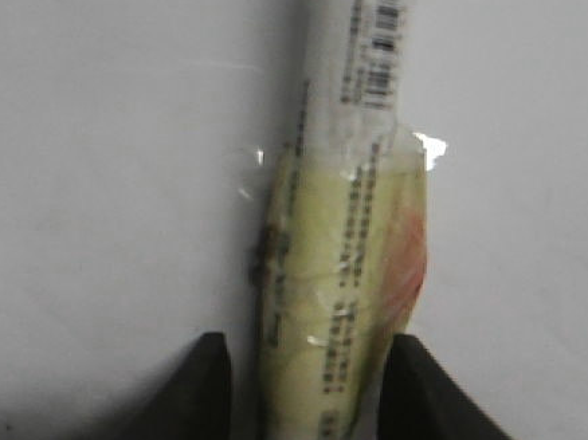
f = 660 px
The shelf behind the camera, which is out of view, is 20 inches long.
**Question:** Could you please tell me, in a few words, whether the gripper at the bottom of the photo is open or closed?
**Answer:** Open, with a gap

**Question:** What depth does the camera see the spot at x=341, y=235 at? Reply in plain English.
**Answer:** Around 10.1 cm.

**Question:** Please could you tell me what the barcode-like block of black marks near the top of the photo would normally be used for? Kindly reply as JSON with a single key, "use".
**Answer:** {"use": "being scanned to identify a product"}

**Question:** What depth would a depth sensor at the camera report for point x=539, y=110? Reply in plain English.
**Answer:** Approximately 12.4 cm.

**Question:** Depth reading at point x=441, y=247? Reply in plain English.
**Answer:** It's 12.7 cm away.

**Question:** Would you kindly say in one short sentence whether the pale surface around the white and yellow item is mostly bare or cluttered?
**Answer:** The pale surface is mostly bare.

**Question:** Distance of point x=539, y=110 relative to the spot at x=341, y=235? Reply in plain English.
**Answer:** Estimated: 5.1 cm.

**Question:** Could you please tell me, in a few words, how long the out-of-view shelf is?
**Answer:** 20 inches

